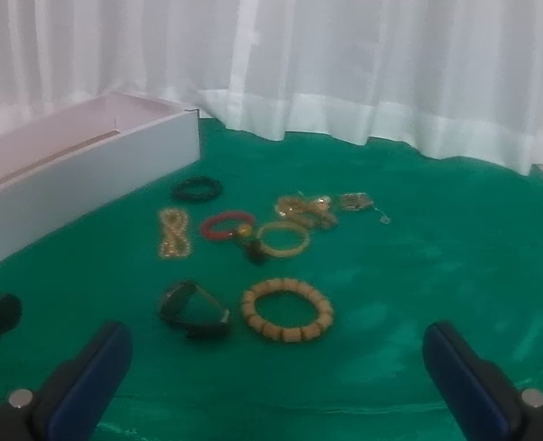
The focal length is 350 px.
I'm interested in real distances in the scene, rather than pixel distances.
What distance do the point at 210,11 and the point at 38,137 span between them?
0.47 meters

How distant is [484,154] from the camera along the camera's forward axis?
0.67 meters

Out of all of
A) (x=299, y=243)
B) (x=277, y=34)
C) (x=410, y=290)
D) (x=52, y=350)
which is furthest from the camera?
(x=277, y=34)

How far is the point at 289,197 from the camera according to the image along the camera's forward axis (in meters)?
0.51

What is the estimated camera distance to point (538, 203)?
1.739 ft

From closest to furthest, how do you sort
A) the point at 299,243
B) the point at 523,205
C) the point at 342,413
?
the point at 342,413 → the point at 299,243 → the point at 523,205

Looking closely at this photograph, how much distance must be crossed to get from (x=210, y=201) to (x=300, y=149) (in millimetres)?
255

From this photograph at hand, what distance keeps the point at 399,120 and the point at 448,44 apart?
206 millimetres

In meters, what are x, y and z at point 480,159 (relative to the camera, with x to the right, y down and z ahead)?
(0.462, -0.134, 0.676)

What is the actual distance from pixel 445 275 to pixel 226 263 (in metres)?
0.26

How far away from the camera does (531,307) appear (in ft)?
1.08

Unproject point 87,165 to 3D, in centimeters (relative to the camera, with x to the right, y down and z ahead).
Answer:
(-26.9, -7.9, 46.3)

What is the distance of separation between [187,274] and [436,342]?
12.87 inches

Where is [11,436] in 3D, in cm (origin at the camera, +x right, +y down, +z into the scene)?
(-5.5, 4.6, 4.9)

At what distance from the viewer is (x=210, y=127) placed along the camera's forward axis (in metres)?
0.79

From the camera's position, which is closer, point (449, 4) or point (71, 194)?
point (71, 194)

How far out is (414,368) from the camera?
0.28 m

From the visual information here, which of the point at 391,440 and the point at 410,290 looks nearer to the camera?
the point at 391,440

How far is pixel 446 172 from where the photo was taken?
2.030 feet

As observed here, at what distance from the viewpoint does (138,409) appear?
9.61 inches

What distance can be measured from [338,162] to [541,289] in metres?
0.41

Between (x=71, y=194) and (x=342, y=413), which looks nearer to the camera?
(x=342, y=413)

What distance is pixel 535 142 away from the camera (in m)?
0.59
